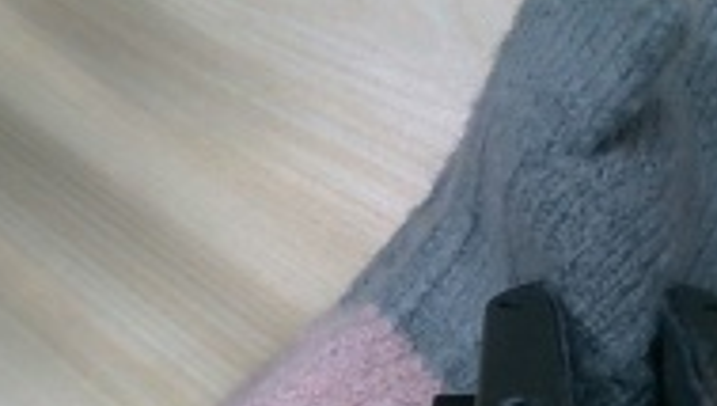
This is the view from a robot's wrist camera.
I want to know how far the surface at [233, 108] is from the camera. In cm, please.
21.5 centimeters, roughly.

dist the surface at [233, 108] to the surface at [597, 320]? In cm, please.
They're about 14.8 centimeters apart.

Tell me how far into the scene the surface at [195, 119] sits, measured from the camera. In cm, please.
Approximately 21.7 centimeters.

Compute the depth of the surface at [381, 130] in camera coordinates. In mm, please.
200 millimeters.

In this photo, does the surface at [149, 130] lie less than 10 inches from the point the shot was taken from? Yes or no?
Yes.

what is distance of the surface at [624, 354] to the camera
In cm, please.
8.1 centimeters or so.

